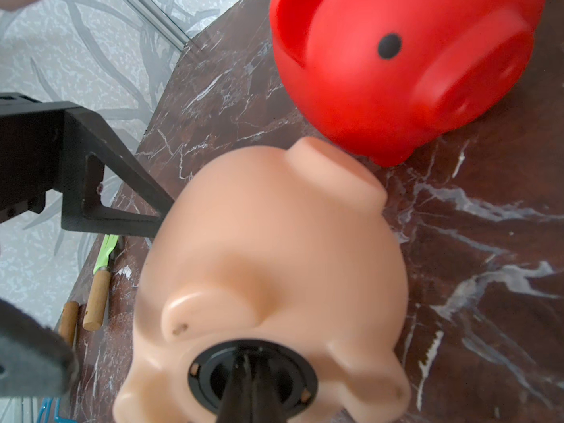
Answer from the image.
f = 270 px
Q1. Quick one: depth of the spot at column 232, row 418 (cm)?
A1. 6.5

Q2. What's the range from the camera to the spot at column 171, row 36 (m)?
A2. 0.611

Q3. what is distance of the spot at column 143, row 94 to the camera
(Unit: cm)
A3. 60.2

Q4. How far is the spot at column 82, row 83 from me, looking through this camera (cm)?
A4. 51.1

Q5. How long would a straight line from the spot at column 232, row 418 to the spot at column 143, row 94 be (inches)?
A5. 27.4

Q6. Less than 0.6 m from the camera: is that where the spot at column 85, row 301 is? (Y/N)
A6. Y

